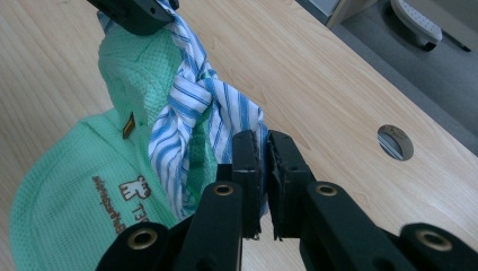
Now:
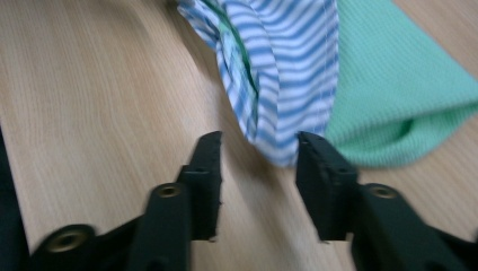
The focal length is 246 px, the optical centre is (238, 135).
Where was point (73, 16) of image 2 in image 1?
out of view
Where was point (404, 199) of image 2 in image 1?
on the gripper
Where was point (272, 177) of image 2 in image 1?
out of view
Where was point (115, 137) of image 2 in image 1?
out of view
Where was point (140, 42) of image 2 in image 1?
out of view
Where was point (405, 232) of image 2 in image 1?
on the gripper
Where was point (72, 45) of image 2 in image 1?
out of view
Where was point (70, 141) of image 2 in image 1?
out of view
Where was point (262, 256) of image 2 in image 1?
out of view
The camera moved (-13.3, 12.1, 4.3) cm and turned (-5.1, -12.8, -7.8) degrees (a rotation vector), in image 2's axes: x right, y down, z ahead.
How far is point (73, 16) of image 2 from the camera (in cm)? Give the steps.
In image 1: out of view, so can't triangulate
Depth ≈ 16.6 cm
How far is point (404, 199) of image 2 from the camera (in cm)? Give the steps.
In image 1: it moves with the camera, so can't triangulate
Depth ≈ 6.5 cm
